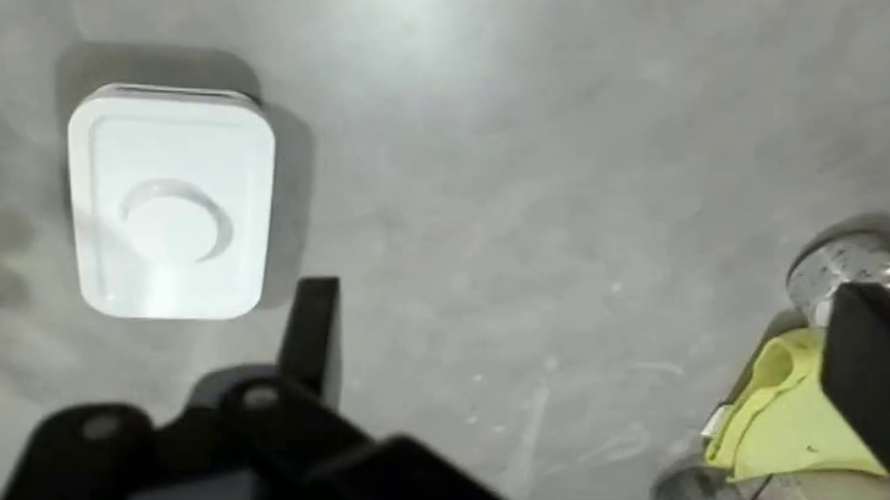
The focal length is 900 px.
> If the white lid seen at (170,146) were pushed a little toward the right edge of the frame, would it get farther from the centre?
no
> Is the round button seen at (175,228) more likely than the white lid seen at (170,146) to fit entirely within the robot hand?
yes
